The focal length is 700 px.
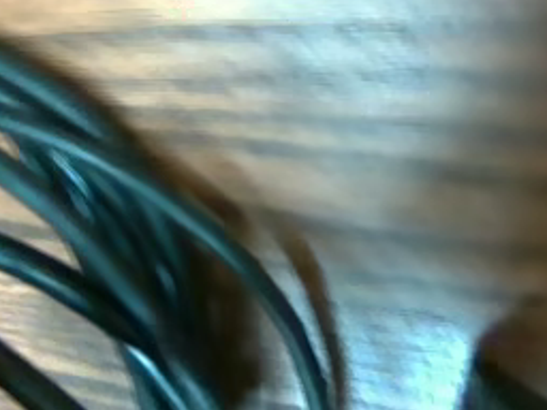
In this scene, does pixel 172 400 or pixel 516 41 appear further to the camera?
pixel 172 400

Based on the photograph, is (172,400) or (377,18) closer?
(377,18)

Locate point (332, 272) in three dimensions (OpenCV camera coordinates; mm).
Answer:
(8, 9, 102)

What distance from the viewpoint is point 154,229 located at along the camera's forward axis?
10.2 cm

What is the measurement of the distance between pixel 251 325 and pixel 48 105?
0.150ft

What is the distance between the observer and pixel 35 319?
0.403 feet

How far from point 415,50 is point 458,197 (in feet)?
0.066

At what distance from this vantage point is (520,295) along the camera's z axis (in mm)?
96

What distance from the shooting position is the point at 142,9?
9.5 cm

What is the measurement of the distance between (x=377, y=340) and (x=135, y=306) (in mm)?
36

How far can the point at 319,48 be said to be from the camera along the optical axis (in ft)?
0.295

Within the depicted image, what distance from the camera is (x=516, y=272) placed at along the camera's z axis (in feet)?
0.310

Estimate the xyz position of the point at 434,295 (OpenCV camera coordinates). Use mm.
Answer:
(22, 12, 99)

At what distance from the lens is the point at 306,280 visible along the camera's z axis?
4.09 inches

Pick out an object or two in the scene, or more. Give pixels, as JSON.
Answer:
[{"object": "cables", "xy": [73, 223]}]

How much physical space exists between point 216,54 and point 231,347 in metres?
0.047

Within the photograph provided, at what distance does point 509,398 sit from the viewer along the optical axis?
0.086 meters
